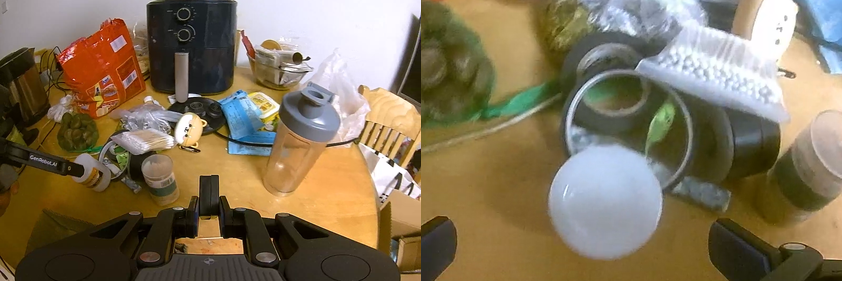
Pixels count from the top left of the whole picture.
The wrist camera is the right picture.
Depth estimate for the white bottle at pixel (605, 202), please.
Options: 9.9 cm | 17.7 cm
17.7 cm
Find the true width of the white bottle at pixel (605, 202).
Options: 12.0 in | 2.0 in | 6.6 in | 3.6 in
2.0 in
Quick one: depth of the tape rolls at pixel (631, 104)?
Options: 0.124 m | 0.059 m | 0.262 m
0.262 m
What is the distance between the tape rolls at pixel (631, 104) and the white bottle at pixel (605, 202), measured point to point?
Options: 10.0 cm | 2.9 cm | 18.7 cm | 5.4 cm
10.0 cm
